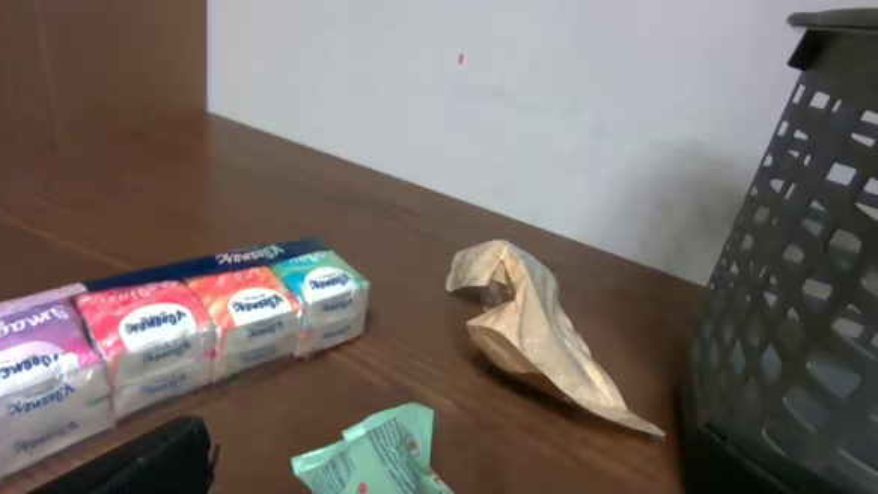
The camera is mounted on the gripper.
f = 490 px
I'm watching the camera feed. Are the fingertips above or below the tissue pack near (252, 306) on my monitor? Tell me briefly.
The fingertips appear below the tissue pack near (252, 306) in the photo.
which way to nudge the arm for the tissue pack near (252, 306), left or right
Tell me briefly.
Confirmed: left.
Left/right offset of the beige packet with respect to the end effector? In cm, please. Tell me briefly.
5.5 cm right, approximately.
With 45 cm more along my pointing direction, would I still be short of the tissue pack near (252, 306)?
no
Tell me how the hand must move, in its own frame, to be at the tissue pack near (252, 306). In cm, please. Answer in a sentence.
Go 11.7 cm left, 7.6 cm down and 18.4 cm forward.
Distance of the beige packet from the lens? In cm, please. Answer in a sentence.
Its depth is about 34.3 cm.
